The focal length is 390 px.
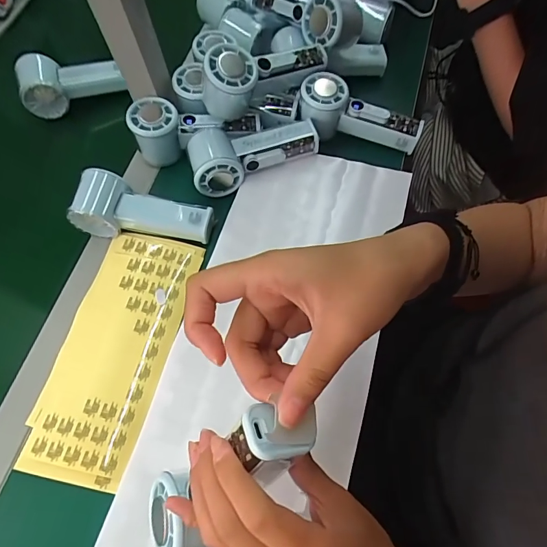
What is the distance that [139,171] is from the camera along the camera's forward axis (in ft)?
1.71

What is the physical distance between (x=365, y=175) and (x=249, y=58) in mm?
185

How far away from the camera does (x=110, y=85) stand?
549mm

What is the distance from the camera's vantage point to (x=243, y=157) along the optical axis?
1.546 feet

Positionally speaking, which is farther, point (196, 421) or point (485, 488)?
point (196, 421)

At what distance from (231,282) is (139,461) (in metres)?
0.25

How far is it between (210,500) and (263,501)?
3.2cm

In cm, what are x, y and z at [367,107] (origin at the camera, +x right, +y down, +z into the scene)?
(11.5, -20.0, 49.0)

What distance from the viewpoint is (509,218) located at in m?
0.34

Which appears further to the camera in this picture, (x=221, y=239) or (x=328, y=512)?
(x=221, y=239)

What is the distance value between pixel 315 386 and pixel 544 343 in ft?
0.52

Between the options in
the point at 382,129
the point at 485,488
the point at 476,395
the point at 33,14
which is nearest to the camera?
the point at 485,488

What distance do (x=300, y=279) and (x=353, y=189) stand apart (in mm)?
319

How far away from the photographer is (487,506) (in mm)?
249

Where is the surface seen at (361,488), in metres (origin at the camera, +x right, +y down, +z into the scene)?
(0.116, 0.283, 0.488)

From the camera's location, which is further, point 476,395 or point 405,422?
point 405,422

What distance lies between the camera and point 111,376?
388 mm

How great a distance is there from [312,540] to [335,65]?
573mm

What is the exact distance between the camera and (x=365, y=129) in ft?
1.65

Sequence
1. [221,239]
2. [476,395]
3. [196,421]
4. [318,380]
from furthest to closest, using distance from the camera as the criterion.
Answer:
[221,239] → [196,421] → [476,395] → [318,380]

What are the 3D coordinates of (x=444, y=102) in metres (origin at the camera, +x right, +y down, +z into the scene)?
(0.331, -0.325, 0.770)

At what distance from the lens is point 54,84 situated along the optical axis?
542 mm

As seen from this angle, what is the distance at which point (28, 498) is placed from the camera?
1.246 feet
